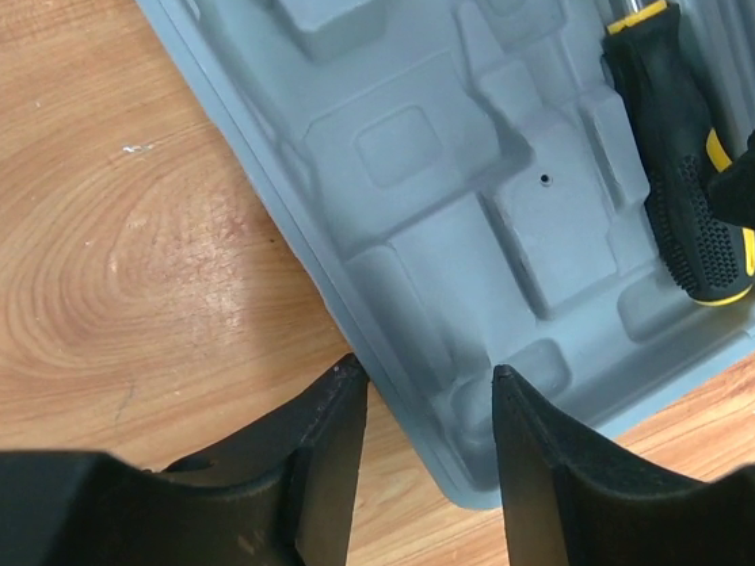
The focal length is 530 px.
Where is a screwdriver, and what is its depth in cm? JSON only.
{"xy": [710, 255], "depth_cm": 14.4}
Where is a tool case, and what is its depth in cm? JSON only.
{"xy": [427, 132], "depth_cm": 13.8}
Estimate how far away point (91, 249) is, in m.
0.14
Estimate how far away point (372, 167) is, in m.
0.14
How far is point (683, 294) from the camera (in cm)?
16.0
